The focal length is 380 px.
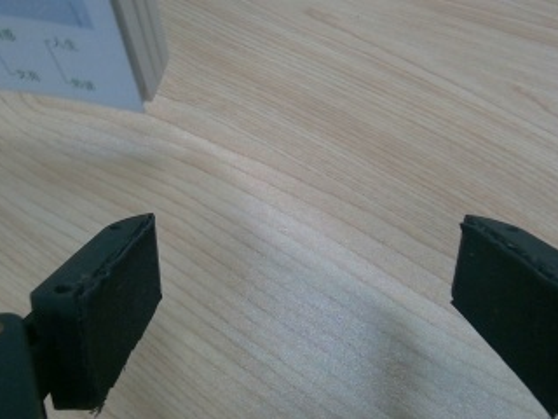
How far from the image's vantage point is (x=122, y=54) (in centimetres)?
11.9

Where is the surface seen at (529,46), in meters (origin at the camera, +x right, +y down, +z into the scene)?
(0.128, -0.083, 0.194)

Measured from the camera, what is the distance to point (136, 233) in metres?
0.086

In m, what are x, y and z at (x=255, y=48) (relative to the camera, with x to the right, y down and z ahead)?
(-0.013, -0.085, 0.200)

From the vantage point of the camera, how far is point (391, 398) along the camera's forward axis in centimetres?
12.0

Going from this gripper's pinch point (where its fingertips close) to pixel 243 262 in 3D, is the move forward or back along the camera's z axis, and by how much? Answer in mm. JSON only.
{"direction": "forward", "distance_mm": 30}

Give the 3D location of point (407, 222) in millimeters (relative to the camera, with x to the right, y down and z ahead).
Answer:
(50, 5, 148)

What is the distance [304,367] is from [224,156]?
0.301 ft

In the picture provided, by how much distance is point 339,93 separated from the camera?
18.2 centimetres

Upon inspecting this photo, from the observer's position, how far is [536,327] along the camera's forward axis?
0.071 meters

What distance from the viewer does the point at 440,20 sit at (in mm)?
206

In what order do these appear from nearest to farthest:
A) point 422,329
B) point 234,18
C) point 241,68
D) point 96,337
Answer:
point 96,337 < point 422,329 < point 241,68 < point 234,18

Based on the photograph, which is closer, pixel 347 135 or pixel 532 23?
pixel 347 135

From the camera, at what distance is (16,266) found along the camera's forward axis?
0.144m

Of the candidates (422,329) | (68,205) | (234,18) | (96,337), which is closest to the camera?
(96,337)

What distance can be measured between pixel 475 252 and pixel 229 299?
0.271 feet

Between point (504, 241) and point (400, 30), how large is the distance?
0.527 ft

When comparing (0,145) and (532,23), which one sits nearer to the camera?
(0,145)

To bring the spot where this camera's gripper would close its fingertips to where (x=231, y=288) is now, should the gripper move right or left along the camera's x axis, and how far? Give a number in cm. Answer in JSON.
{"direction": "left", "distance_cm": 2.4}

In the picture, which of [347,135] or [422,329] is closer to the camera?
[422,329]

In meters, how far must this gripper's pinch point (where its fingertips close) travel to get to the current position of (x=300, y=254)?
0.033

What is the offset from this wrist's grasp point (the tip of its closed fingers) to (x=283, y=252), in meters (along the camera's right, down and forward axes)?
(-0.005, 0.010, 0.032)

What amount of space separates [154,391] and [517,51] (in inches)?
8.83

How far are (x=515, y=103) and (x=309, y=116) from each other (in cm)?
9.5

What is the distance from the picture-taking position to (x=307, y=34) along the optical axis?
20.4cm

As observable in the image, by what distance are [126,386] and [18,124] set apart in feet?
0.447

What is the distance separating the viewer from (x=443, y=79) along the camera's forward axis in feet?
0.606
